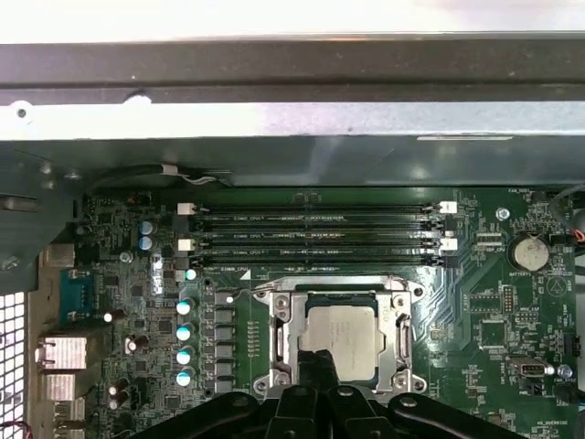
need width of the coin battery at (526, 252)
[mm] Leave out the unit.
24
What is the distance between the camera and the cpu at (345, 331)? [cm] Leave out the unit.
20.7
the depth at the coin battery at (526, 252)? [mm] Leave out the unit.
211
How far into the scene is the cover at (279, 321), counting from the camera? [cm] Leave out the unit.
21.3
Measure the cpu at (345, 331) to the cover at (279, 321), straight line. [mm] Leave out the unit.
39
